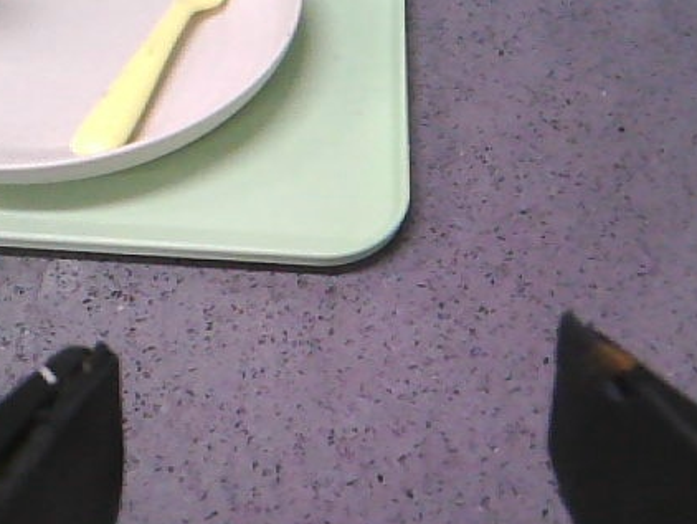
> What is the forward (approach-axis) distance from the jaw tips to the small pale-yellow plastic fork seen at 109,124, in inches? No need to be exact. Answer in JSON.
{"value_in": 9}
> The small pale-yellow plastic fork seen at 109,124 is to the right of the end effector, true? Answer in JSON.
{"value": false}
